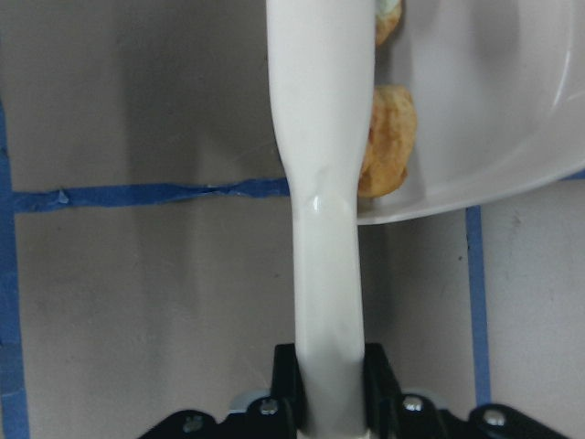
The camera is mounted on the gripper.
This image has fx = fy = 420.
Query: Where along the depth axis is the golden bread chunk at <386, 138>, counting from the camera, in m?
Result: Roughly 0.201 m.
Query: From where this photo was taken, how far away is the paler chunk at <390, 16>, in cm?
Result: I'd estimate 20.8 cm.
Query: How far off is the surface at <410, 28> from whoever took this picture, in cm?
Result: Depth: 22.7 cm.
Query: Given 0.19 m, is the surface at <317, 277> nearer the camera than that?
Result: Yes.
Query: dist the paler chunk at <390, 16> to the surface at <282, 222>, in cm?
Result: That's roughly 11.4 cm.
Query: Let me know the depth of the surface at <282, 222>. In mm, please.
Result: The depth is 216 mm.
